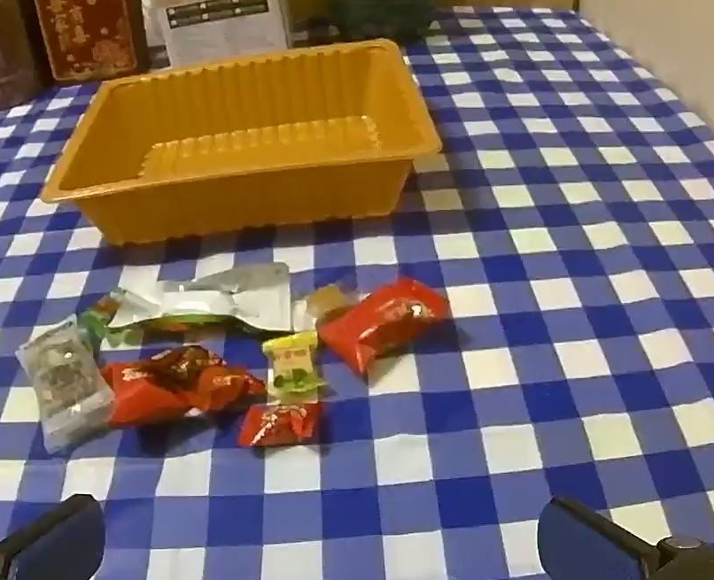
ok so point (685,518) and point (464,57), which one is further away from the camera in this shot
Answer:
point (464,57)
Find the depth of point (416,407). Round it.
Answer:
35 cm
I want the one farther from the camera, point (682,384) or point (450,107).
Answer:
point (450,107)
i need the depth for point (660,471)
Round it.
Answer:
30 cm
